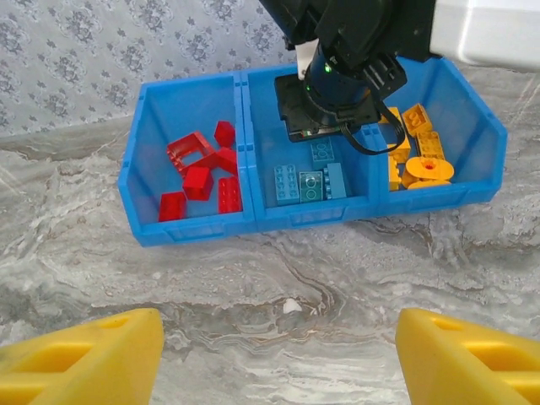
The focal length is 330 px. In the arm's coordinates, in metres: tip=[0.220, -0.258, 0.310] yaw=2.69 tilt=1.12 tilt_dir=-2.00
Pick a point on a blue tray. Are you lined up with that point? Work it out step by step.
Blue tray: at (194, 232)
Spot straight below the gripper: below the image
Offset right in the image ≈ -0.117 m
Offset up in the image ≈ 0.200 m
Image right, in the arm's axes = (cos(yaw), sin(yaw)) = (cos(2.69), sin(2.69)) = (-0.900, 0.436)
Image up, in the arm's axes = (-sin(yaw), cos(yaw)) = (-0.436, -0.900)
Move = offset right · image right + offset up · image up = -0.117 · (-0.900, 0.436) + 0.200 · (-0.436, -0.900) = (0.018, -0.231) m
New position = tip + move = (0.220, -0.258) + (0.018, -0.231) = (0.238, -0.489) m
Distance to move = √(0.018² + (-0.231)²) = 0.232 m
Lined up (within 0.02 m)? 0.232 ≥ 0.02, so no
